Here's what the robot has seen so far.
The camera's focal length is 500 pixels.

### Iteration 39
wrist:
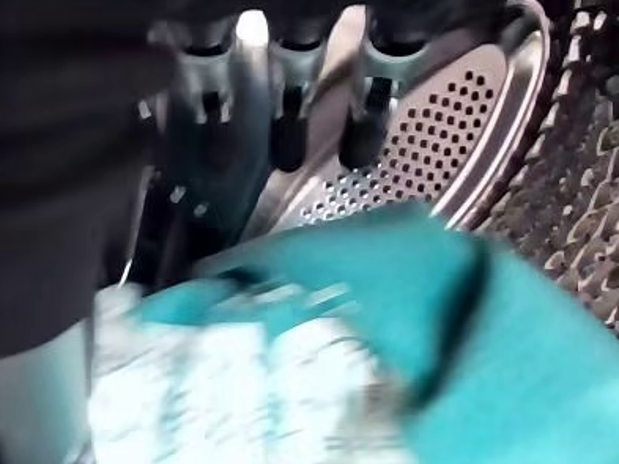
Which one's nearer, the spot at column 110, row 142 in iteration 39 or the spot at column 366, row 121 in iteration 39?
It looks like the spot at column 110, row 142 in iteration 39 is nearer.

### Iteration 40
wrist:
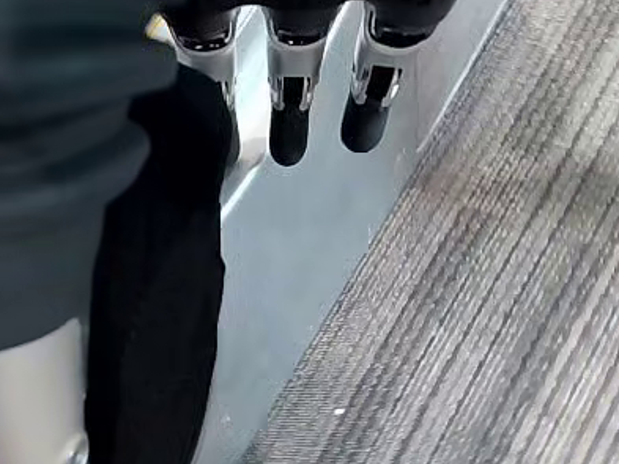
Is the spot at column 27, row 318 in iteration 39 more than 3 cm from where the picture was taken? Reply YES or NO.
YES
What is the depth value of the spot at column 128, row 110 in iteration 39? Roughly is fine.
Estimated at 6 cm.
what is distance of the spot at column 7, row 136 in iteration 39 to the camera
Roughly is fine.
I'd say 5 cm.
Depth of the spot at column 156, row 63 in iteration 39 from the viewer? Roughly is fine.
Depth: 6 cm.
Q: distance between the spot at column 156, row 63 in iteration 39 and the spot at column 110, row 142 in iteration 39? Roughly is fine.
Somewhere around 1 cm.
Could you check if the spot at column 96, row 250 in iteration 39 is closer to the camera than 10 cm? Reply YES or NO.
YES
